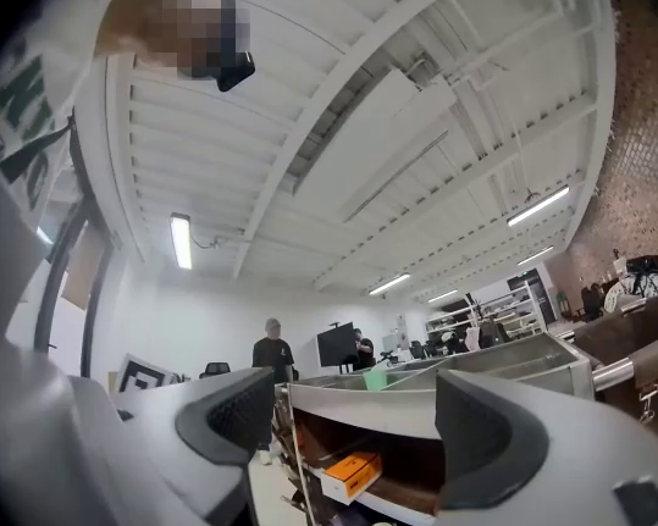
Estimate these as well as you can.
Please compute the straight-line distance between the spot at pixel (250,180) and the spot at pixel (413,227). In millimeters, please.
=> 2524 mm.
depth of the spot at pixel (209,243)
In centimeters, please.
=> 273.5 cm.
